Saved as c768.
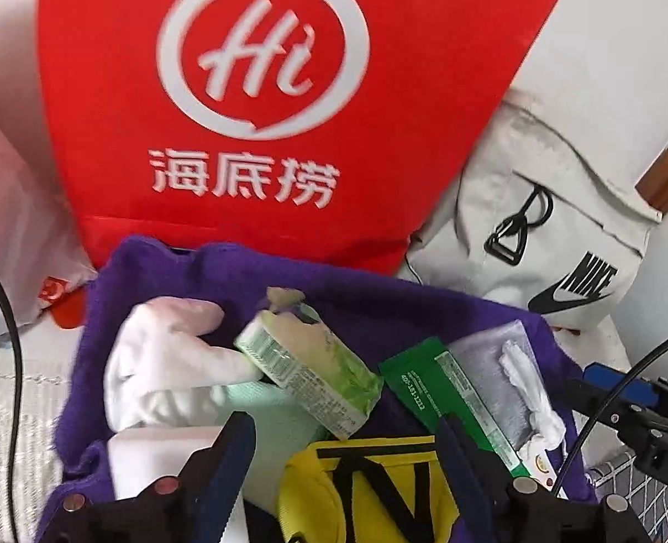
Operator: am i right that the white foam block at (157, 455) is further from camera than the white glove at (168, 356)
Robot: nope
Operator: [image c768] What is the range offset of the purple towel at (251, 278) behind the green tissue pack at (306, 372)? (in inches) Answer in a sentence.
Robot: The gap is 2.1 inches.
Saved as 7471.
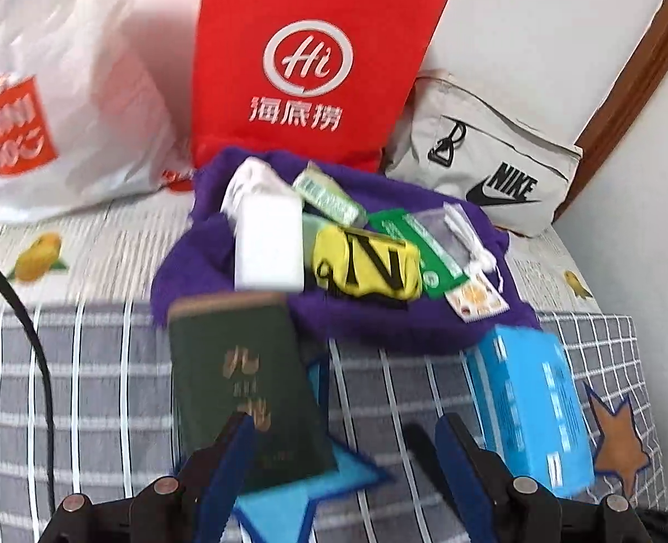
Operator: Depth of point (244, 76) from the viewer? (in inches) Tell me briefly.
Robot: Approximately 11.6 inches.
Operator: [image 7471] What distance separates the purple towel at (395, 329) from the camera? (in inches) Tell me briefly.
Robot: Close to 10.3 inches.
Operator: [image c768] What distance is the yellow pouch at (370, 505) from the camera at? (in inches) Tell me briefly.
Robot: Roughly 5.4 inches from the viewpoint.
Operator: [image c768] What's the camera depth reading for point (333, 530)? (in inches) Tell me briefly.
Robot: Depth: 4.5 inches.
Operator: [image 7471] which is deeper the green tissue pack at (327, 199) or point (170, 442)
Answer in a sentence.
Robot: The green tissue pack at (327, 199) is further away.
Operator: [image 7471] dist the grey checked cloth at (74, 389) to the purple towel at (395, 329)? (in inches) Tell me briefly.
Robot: 10.0 inches
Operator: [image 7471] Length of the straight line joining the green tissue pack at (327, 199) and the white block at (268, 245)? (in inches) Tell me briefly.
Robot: ~3.7 inches
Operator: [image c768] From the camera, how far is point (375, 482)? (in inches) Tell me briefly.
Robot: 5.6 inches.
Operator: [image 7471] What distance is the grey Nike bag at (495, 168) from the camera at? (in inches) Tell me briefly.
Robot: 15.8 inches or so.
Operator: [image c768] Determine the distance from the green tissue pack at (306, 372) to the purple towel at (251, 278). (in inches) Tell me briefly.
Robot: Approximately 3.0 inches.
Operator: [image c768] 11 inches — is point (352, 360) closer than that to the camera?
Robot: yep
